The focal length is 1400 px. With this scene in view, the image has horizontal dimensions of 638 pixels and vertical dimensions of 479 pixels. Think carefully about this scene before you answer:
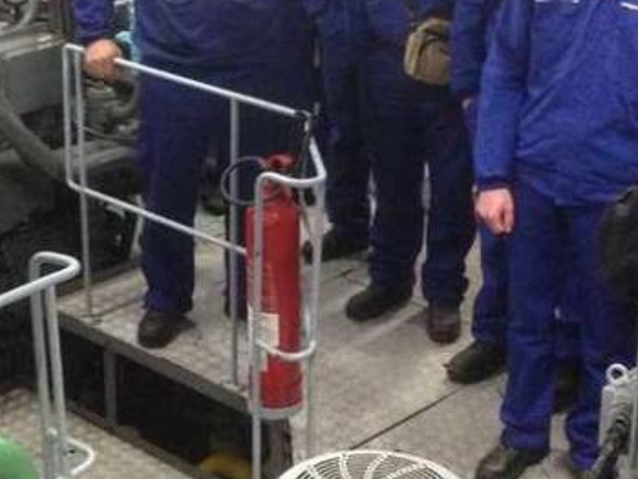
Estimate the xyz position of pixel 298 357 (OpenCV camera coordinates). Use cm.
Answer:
(-5, 29, 342)

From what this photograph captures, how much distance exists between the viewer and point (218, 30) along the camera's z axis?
162 inches

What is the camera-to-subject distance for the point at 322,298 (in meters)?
4.75

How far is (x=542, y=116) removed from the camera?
3.30 meters

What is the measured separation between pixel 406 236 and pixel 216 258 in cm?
79

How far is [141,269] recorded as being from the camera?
4855 mm

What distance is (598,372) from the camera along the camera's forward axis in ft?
11.2

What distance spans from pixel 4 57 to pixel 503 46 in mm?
1920

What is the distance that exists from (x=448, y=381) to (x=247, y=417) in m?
0.65

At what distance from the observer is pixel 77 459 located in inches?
173

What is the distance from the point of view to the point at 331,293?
480 cm

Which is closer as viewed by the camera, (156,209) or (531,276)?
(531,276)

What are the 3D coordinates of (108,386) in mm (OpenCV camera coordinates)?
(-689, 482, 4589)

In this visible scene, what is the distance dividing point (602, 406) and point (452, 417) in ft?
3.43

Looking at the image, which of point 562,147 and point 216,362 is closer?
point 562,147

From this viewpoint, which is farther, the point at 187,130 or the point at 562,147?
the point at 187,130

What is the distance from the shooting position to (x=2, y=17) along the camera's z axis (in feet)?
17.2

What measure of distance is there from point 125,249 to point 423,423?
4.86 feet

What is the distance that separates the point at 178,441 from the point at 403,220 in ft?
3.68

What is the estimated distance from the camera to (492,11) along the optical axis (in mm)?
3703

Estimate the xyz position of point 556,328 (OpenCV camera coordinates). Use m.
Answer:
(0.61, 0.23, 3.64)
